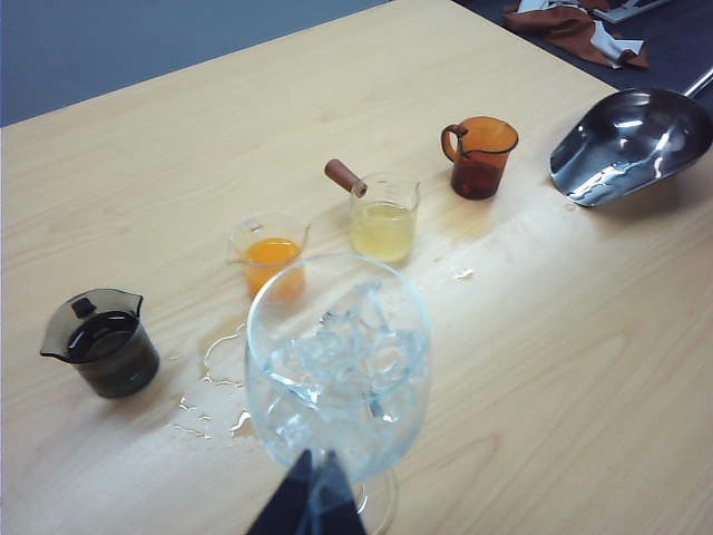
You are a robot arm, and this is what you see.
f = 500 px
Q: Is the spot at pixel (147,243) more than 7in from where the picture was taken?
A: yes
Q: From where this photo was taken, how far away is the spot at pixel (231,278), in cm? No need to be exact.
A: 44cm
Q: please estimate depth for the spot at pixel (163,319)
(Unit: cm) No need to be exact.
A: 41cm
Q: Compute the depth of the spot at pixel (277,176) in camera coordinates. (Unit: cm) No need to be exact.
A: 53cm
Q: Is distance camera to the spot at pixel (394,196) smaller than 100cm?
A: yes
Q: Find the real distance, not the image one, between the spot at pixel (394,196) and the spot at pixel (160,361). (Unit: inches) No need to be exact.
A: 9in
